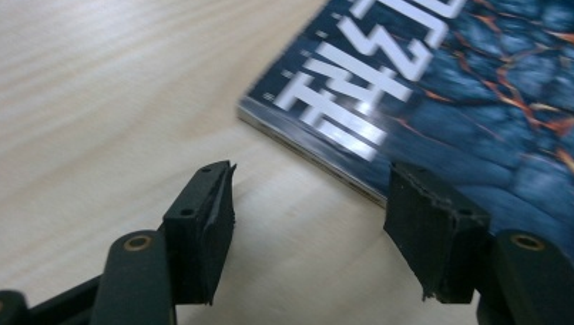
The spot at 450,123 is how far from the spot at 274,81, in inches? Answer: 2.9
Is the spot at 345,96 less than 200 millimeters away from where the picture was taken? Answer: Yes
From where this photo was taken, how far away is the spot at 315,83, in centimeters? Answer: 12.8
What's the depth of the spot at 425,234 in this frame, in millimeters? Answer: 75
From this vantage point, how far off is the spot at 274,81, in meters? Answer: 0.127
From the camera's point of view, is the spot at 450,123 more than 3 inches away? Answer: Yes
